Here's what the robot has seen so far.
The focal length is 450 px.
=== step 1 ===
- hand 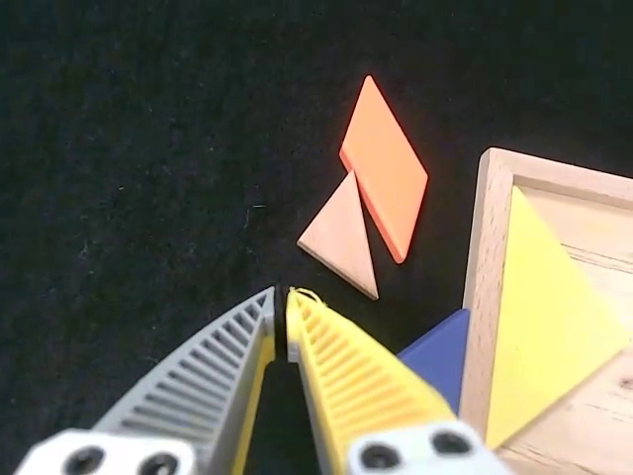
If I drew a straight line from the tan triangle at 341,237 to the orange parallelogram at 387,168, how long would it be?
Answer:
3.3 cm
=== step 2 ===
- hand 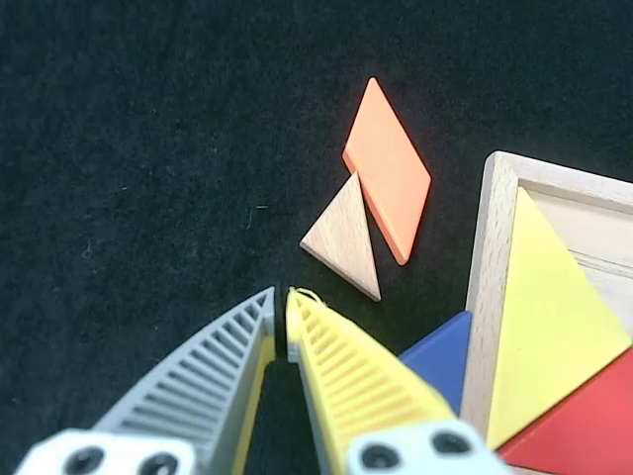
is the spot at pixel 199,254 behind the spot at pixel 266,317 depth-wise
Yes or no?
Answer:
yes
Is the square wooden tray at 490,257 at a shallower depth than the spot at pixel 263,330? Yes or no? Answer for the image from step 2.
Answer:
no
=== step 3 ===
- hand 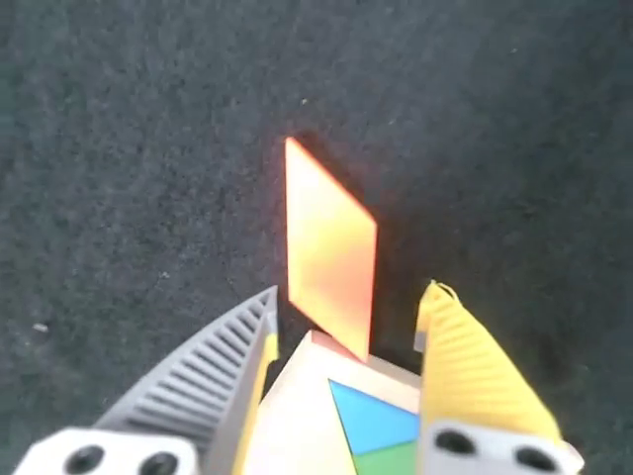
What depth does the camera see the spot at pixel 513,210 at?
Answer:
12.9 cm
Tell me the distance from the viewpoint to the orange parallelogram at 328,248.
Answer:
12.4 cm
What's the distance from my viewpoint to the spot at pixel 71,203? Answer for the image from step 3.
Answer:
12.3 cm
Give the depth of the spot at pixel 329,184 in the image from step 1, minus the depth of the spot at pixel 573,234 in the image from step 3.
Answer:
4.1 cm
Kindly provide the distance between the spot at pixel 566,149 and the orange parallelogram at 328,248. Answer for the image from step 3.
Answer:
7.0 cm
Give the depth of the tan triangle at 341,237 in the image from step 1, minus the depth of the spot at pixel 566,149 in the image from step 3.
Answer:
3.8 cm
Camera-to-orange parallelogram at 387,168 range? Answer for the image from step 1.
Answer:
16.9 cm
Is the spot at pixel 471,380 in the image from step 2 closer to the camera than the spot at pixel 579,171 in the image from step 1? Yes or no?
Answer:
yes
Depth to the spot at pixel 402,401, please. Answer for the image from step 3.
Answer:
14.6 cm
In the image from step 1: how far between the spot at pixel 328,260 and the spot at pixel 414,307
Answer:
3.6 cm
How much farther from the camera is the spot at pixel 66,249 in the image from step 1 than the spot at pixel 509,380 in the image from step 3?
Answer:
6.8 cm
